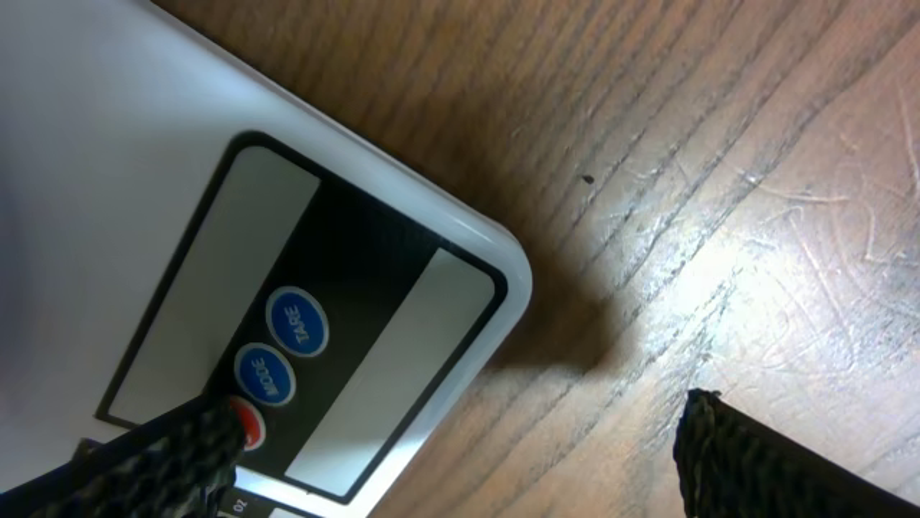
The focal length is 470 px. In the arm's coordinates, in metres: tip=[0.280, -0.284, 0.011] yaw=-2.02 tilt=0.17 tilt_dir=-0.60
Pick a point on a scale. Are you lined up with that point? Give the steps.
Scale: pixel (240, 261)
Where the gripper would land: (458, 408)
Gap right in the image: about -0.038 m
Gap up in the image: about 0.036 m
Image right, in the arm's axes = (cos(yaw), sin(yaw)) = (cos(-2.02), sin(-2.02)) = (-0.434, -0.901)
Image up, in the arm's axes = (-sin(yaw), cos(yaw)) = (0.901, -0.434)
Move = gap right * image right + gap up * image up = -0.038 * (-0.434, -0.901) + 0.036 * (0.901, -0.434) = (0.049, 0.019) m
Target = tip + move = (0.280, -0.284) + (0.049, 0.019) = (0.329, -0.265) m
Distance to move = sqrt(0.049^2 + 0.019^2) = 0.053 m
Lined up (within 0.02 m)? 0.053 >= 0.02, so no
